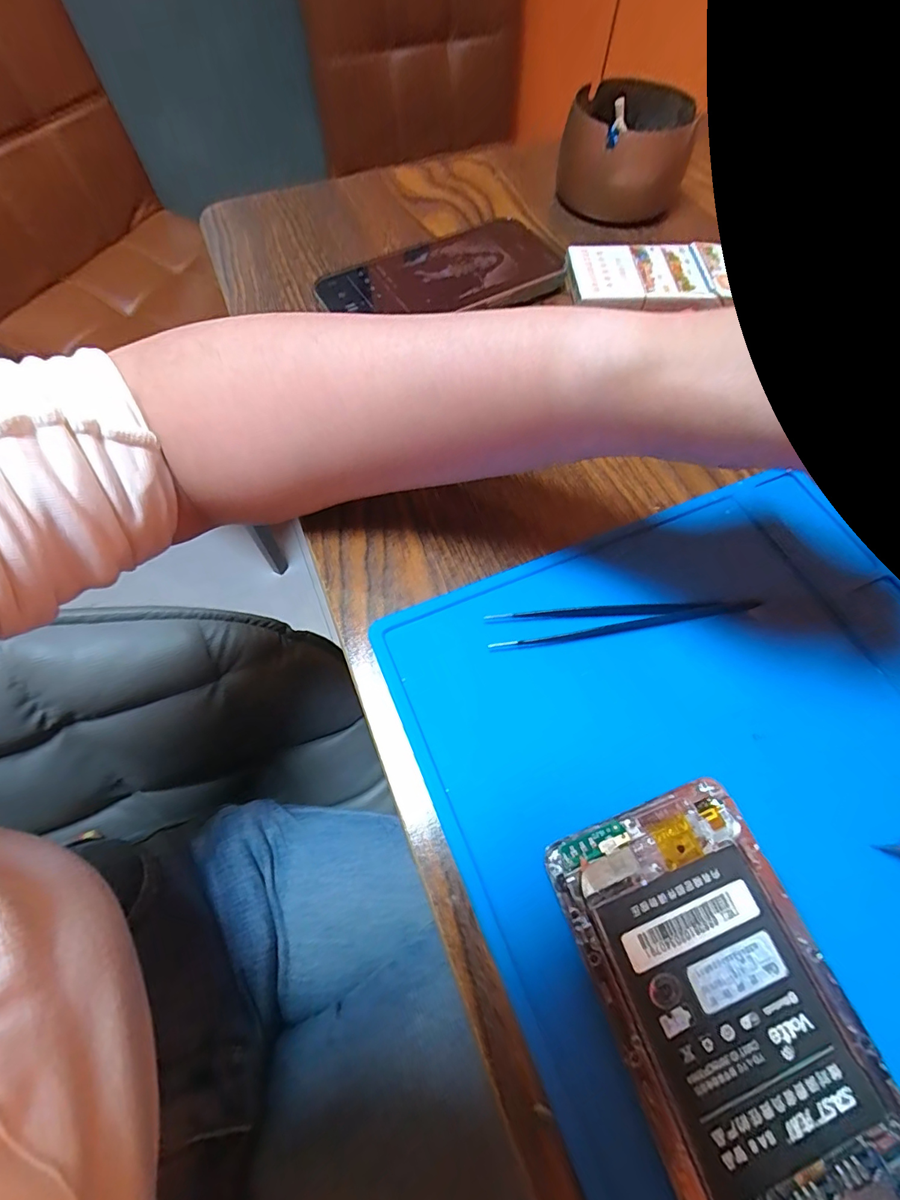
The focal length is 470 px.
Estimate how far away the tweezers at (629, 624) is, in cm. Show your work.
Edges: (490, 644), (751, 611)
Actual size across the line of sight ≈ 11.0 cm
Apparent size = √((751 - 490)² + (644 - 611)²) = 263 px
Depth = focal length × actual size / apparent size = 470 × 11.0 / 263 = 19.7 cm
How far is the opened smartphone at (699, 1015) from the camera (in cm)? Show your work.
Edges: (652, 799), (810, 1199)
Actual size across the line of sight ≈ 12.7 cm
Apparent size = √((810 - 652)² + (1199 - 799)²) = 430 px
Depth = focal length × actual size / apparent size = 470 × 12.7 / 430 = 13.9 cm
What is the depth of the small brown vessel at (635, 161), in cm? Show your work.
Edges: (627, 78), (627, 227)
Actual size across the line of sight ≈ 10.6 cm
Apparent size = 227 - 78 = 149 px
Depth = focal length × actual size / apparent size = 470 × 10.6 / 149 = 33.4 cm
